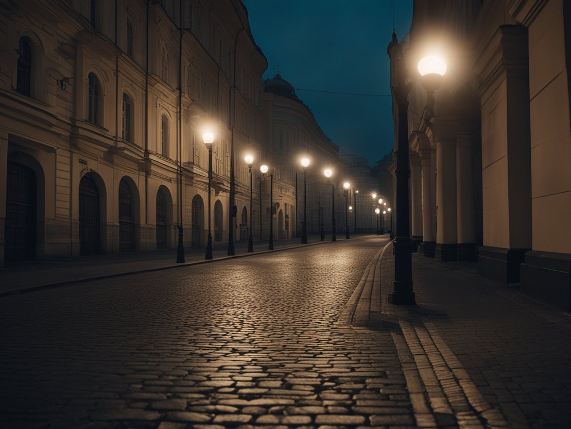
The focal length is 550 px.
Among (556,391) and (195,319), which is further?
(195,319)

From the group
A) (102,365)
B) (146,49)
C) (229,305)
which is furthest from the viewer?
(146,49)

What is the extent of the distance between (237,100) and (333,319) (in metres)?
43.0

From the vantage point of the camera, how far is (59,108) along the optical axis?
2136cm

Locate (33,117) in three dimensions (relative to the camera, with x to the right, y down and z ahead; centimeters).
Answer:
(-869, -334, 1872)

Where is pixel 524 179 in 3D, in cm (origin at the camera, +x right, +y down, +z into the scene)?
(467, -69, 1074)

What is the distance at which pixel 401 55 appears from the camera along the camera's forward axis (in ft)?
37.3

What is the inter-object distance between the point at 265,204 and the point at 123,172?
28.8m

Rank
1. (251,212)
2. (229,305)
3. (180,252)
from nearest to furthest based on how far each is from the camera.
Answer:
(229,305) → (180,252) → (251,212)

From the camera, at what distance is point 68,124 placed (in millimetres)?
21750

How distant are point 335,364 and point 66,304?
5.83m

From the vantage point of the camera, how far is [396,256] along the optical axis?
9.11m

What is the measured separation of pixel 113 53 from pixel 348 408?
24602 millimetres

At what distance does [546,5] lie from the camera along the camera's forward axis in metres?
8.24

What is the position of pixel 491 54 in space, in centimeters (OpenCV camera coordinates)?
(413, -320, 1101)

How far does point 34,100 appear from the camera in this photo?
19092 millimetres

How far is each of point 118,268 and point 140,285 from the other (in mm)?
4717

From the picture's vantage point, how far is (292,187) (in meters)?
65.7

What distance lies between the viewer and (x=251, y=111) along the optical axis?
5327cm

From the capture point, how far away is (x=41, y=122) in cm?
1941

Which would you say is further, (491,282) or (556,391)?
(491,282)

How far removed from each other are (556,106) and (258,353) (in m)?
5.68

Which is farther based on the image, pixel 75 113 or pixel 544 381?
pixel 75 113
